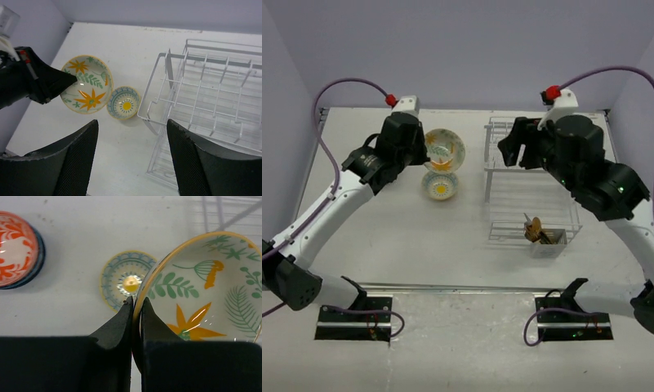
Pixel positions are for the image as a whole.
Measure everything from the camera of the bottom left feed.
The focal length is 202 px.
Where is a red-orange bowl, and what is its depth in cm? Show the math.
Location: (5, 248)
Edges: (12, 213), (12, 287)
Size in the image = 287 - 213 = 74 px
Physical size ≈ 11.4 cm
Distance = focal length * physical size / size in the image = 202 * 11.4 / 74 = 31.1 cm
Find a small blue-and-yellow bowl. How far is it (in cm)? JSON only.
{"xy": [120, 280], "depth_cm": 40.9}
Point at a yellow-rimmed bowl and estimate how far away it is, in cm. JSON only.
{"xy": [212, 281], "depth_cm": 18.8}
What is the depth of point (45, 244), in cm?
39.1
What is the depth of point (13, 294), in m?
0.369
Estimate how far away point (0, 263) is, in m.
0.335
